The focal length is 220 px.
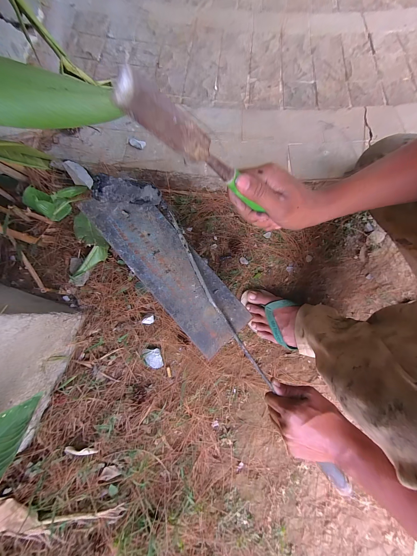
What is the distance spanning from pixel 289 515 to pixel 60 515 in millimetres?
474

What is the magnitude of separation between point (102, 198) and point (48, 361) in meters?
0.370

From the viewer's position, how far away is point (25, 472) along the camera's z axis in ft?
1.431

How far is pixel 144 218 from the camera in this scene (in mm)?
372

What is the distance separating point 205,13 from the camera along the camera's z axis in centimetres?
82.1

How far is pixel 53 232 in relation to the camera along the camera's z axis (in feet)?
1.751

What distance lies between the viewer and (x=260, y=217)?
0.972 feet

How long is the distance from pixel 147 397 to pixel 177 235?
0.372m

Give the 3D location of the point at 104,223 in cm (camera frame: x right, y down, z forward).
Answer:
(-17.5, -9.1, 36.6)

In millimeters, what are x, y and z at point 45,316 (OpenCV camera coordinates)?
(-299, 71, 402)

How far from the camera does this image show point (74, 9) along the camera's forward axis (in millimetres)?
785

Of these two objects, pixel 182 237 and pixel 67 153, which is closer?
pixel 182 237

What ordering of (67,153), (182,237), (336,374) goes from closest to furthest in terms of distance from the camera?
(336,374) → (182,237) → (67,153)

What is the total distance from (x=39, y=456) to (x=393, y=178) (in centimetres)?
77.2

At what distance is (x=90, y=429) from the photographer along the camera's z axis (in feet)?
1.547

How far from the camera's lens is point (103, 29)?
2.557ft

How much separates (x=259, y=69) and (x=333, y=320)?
2.828 feet

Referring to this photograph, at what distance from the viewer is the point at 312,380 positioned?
523mm

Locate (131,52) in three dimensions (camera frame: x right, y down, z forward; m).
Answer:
(-0.268, -0.783, 0.758)

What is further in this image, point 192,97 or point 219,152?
point 192,97

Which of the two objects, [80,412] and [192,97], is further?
[192,97]

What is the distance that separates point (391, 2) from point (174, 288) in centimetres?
174.0

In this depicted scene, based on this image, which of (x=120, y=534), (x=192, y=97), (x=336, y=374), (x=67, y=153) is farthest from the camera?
(x=192, y=97)
